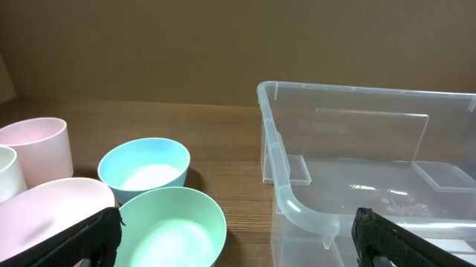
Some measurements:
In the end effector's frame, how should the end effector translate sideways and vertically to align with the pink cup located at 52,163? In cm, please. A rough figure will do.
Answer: To center the pink cup located at 52,163 on the tool axis, the gripper moves 24 cm to the left and 10 cm down.
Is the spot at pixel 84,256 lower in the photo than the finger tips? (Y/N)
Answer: Y.
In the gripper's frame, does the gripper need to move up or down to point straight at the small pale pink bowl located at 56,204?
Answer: Go down.
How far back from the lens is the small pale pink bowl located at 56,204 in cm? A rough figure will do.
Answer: It's about 29 cm away.
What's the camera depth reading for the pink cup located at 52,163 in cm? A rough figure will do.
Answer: Looks like 31 cm.
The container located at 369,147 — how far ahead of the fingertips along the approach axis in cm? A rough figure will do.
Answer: It's 30 cm.
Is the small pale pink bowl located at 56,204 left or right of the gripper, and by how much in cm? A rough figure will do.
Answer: Close to 22 cm to the left.
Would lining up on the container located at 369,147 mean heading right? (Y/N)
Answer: Y
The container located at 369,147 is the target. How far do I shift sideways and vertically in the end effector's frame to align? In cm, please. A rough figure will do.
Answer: The gripper should go 23 cm to the right and 13 cm down.
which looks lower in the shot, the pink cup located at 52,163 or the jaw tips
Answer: The jaw tips are lower in the shot.
